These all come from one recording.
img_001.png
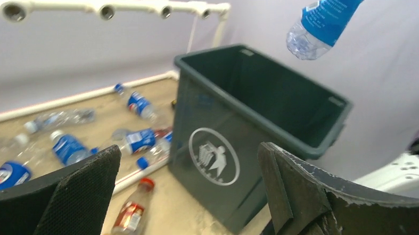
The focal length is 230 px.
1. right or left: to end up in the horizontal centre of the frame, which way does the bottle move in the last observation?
right
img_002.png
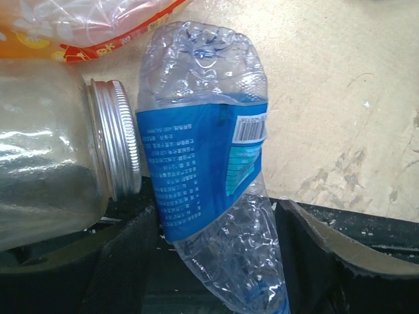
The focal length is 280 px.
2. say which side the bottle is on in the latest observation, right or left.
left
